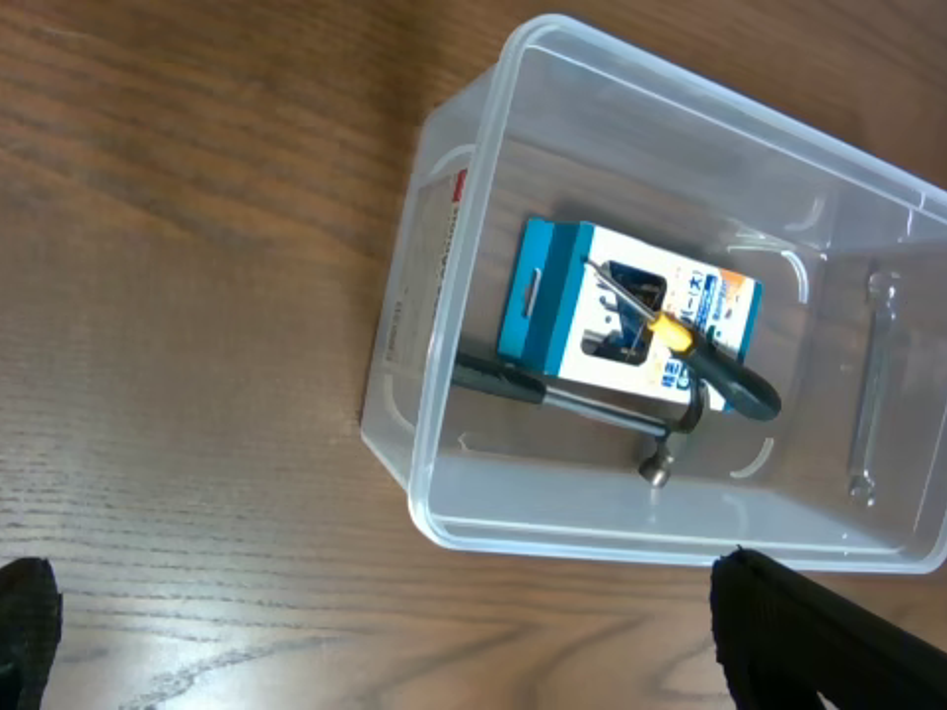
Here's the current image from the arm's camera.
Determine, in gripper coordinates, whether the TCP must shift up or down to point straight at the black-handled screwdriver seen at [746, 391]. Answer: down
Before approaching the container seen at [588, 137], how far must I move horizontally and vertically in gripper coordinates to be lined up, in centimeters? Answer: right 9.0 cm, then up 3.0 cm
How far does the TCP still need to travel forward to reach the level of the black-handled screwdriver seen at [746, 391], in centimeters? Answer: around 22.7 cm
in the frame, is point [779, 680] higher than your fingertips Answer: no
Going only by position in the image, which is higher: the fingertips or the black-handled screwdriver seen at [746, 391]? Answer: the black-handled screwdriver seen at [746, 391]
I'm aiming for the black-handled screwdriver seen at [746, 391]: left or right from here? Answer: right
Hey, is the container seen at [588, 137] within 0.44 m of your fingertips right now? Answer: yes
